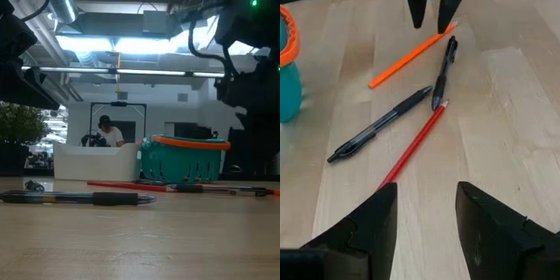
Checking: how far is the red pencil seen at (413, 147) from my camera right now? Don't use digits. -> Twenty-eight centimetres.
